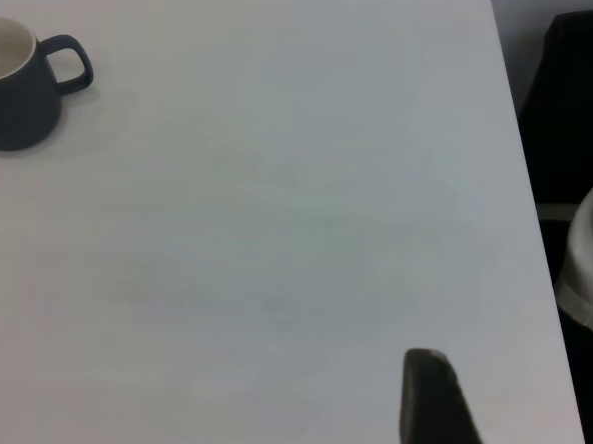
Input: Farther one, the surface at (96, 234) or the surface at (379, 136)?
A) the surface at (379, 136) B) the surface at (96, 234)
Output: A) the surface at (379, 136)
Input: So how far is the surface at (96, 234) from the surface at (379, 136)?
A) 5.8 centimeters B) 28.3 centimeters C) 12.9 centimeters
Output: B) 28.3 centimeters
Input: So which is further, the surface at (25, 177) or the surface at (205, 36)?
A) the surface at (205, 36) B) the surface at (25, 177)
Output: A) the surface at (205, 36)
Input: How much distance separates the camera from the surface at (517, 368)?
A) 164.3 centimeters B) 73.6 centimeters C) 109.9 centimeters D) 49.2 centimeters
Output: D) 49.2 centimeters
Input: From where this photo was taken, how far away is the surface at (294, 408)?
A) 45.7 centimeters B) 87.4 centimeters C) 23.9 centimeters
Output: A) 45.7 centimeters
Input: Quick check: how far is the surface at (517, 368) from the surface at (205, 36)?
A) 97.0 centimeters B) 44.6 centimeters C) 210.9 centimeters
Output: B) 44.6 centimeters
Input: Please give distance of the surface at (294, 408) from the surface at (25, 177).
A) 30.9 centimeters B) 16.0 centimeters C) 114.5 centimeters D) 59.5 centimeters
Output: A) 30.9 centimeters
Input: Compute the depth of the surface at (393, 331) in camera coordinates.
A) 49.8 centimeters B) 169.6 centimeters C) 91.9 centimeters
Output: A) 49.8 centimeters
